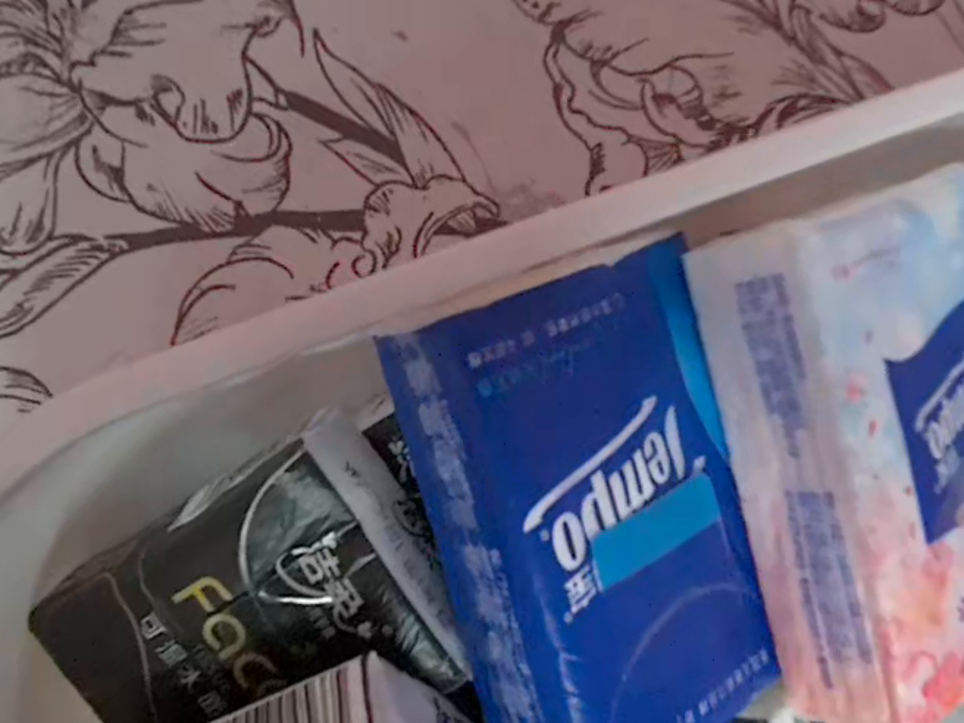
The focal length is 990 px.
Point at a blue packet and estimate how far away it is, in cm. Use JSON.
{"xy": [560, 416], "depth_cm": 14.1}
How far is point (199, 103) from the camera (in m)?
0.187
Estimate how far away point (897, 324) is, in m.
0.147
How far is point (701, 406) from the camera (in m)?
0.153
